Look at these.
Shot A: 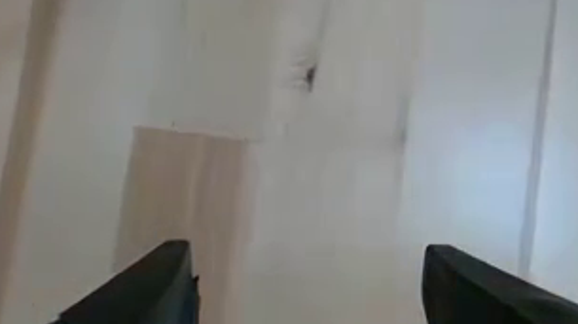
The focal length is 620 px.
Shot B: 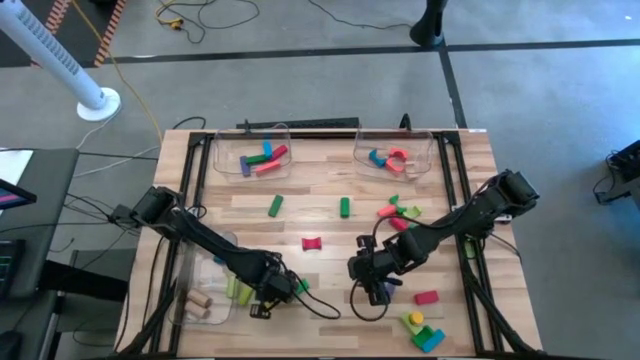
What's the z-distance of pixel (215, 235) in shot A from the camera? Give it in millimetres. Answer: 200 mm
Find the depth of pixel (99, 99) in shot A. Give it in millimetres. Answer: 205 mm
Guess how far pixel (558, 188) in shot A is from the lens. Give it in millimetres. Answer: 200 mm
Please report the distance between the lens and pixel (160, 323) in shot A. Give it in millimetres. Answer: 86 mm
